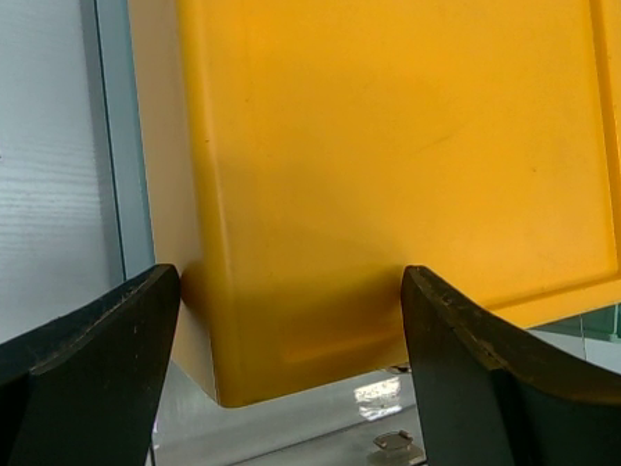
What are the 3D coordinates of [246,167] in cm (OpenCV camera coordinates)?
(-1.5, -1.6, 12.9)

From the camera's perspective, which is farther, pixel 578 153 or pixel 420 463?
pixel 420 463

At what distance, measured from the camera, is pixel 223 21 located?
12.5cm

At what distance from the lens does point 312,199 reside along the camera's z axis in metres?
0.137

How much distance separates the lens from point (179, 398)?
35.0 centimetres

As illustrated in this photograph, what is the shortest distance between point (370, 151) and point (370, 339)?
49 mm

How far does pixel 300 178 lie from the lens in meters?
0.135

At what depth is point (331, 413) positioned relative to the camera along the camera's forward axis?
395 mm

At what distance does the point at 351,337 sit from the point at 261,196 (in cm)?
4.4

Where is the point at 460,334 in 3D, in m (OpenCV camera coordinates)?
(0.026, 0.018, 0.094)

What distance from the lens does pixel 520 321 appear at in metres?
0.160

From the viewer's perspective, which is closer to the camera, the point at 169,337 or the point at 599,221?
the point at 169,337

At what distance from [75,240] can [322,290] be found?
236mm

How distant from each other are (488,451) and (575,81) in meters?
0.135

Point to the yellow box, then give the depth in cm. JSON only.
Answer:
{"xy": [398, 81], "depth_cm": 14.4}

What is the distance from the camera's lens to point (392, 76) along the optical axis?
0.143 metres

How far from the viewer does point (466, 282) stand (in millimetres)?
153

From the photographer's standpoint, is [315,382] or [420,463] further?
[420,463]
